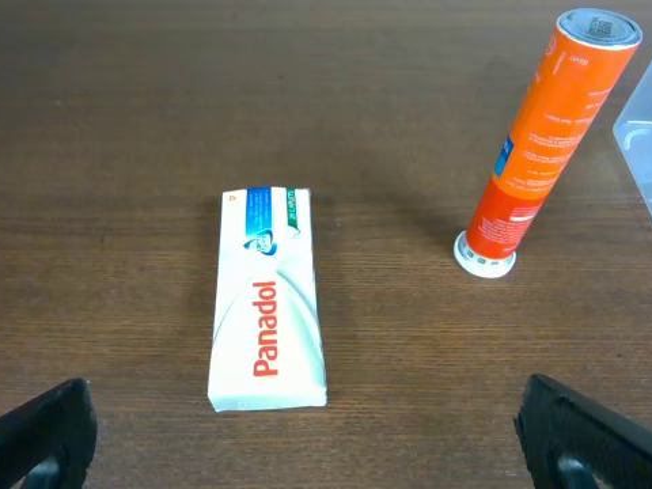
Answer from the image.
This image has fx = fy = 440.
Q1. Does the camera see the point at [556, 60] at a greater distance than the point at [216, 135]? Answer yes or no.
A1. No.

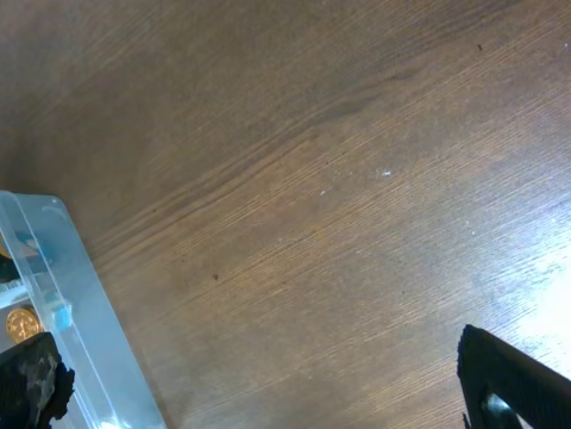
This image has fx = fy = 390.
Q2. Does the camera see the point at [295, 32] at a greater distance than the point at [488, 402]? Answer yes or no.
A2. Yes.

